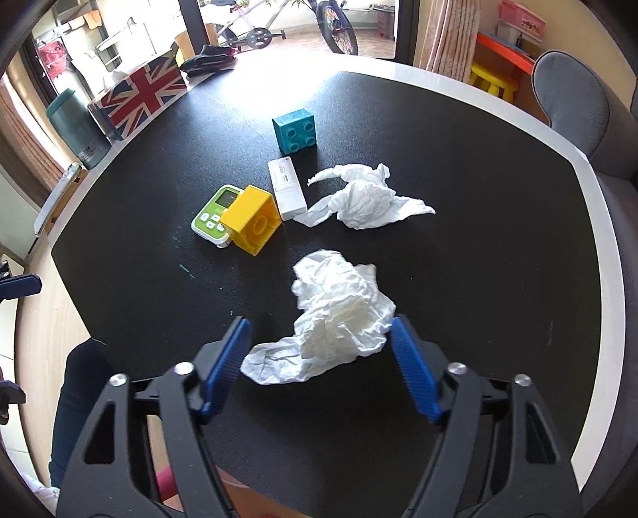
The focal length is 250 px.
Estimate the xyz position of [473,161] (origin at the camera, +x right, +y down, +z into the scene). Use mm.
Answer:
(148, -92, 188)

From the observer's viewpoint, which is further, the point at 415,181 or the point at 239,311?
the point at 415,181

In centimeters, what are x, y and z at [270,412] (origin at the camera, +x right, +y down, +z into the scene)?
(-2.7, 8.6, 11.6)

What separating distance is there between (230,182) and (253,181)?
21 millimetres

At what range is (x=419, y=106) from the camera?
23.3cm

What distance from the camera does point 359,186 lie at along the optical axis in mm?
142

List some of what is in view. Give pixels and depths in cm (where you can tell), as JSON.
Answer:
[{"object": "twisted white tissue", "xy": [363, 199], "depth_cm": 14.2}, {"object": "studded teal brick", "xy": [295, 130], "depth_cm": 17.9}, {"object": "Union Jack box", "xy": [140, 94], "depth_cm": 25.8}, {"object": "crumpled tissue", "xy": [335, 315], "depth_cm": 10.8}, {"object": "green timer", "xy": [213, 217]}, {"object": "dull green canister", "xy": [78, 128]}]

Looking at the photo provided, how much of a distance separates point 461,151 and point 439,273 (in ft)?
0.46

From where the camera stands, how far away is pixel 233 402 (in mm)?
119

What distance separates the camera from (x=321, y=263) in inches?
5.30

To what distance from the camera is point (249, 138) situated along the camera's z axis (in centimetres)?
22.1

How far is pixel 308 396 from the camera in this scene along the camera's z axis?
11.9 centimetres

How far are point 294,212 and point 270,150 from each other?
3.39 inches

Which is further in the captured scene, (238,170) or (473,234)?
(238,170)

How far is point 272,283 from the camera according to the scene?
0.15 meters

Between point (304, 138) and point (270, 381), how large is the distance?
186 mm

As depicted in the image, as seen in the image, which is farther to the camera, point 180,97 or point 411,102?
point 180,97

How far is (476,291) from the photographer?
0.14 m
